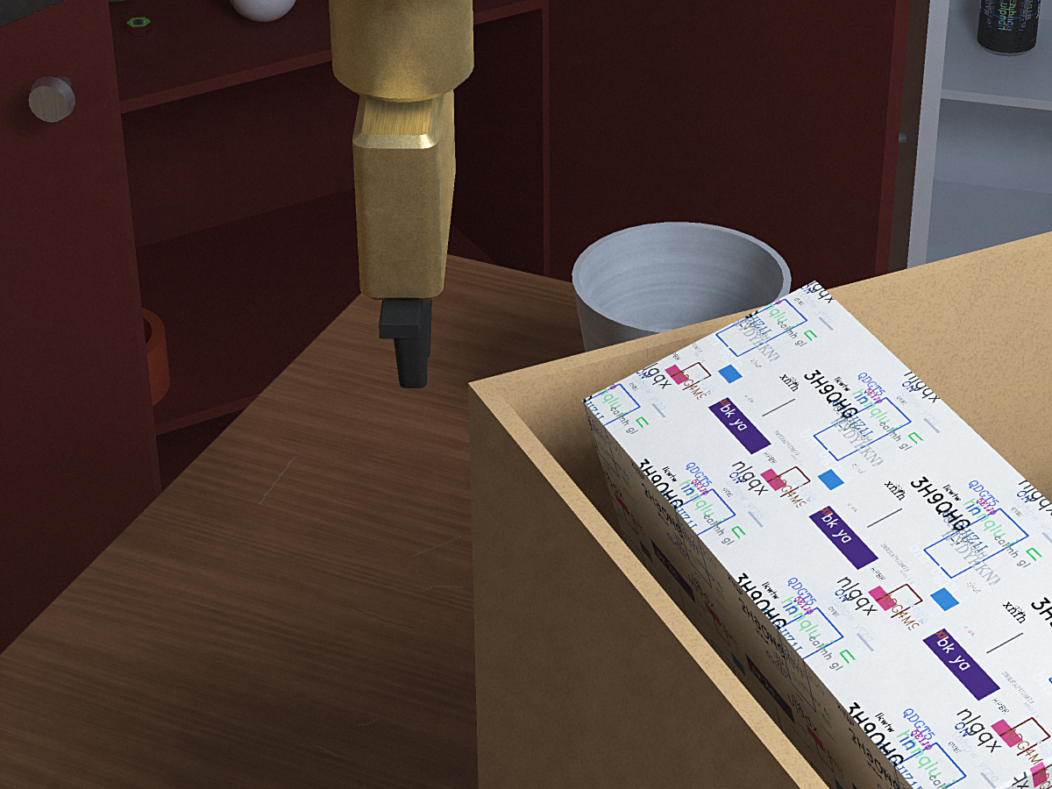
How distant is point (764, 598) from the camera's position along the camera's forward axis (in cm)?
58.6

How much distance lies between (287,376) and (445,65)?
321 millimetres

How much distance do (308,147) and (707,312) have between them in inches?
48.09

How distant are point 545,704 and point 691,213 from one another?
1.24 meters

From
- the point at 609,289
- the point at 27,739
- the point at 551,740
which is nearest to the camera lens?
the point at 551,740

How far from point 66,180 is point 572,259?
58.3 centimetres

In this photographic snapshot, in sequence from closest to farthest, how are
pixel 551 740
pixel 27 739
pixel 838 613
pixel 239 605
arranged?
pixel 838 613, pixel 551 740, pixel 27 739, pixel 239 605

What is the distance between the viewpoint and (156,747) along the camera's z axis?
889 mm

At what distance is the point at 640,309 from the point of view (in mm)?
1039

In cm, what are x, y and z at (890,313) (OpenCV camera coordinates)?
(10.5, -2.3, 72.8)

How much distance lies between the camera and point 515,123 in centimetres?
204.1

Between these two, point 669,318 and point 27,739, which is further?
point 669,318

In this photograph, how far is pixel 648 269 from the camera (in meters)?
1.03

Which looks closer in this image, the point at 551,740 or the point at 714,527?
the point at 714,527

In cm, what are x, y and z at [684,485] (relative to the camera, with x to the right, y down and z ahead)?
(3.9, 2.2, 62.1)

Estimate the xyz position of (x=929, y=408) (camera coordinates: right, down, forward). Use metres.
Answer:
(0.099, 0.003, 0.620)

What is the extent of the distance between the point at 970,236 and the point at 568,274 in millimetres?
504

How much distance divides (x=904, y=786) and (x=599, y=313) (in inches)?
17.64

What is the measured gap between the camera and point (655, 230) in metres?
1.03

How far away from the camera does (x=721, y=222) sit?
1878 mm

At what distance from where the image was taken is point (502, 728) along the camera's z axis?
726 millimetres

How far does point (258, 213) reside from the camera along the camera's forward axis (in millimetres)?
2224
